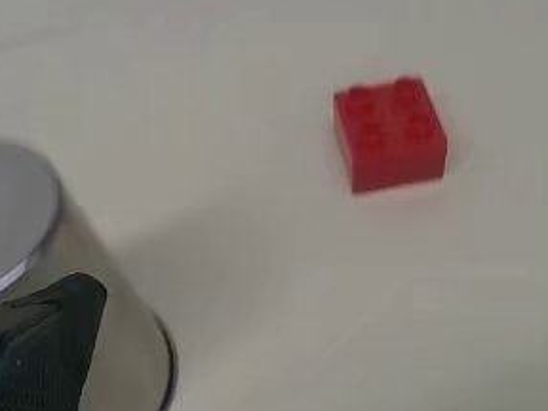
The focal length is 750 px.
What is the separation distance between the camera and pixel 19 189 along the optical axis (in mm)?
167

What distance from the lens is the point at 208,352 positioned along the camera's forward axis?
22.3 centimetres

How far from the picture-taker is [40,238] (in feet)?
0.52

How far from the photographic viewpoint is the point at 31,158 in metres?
0.17

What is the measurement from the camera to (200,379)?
219 mm

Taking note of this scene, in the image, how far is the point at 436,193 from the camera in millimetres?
245

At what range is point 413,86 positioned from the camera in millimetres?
254

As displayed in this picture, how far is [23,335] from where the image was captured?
0.08m

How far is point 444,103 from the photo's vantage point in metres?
0.27
